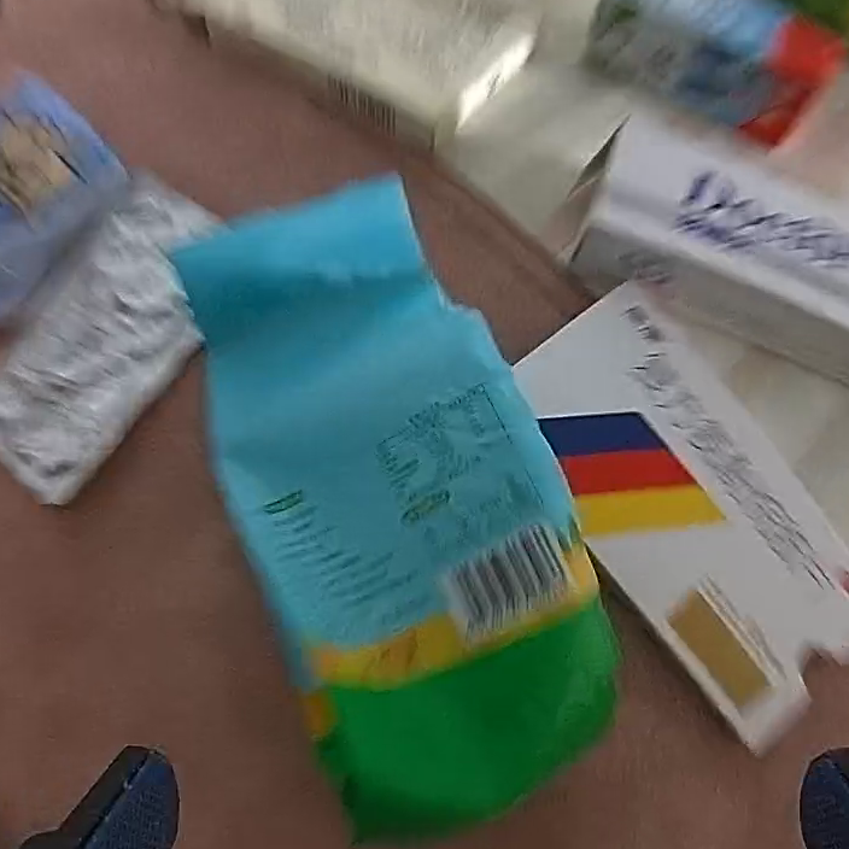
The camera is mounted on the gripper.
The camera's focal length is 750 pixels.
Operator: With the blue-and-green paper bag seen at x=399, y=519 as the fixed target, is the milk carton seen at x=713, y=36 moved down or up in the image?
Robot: down
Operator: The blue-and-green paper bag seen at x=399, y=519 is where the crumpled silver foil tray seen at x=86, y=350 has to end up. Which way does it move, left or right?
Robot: right
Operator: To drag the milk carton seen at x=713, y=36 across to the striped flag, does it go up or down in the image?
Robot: down
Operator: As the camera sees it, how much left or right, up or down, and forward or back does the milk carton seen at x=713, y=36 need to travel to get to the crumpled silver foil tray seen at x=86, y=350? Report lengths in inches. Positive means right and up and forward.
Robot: (-8.5, -4.1, 1.0)
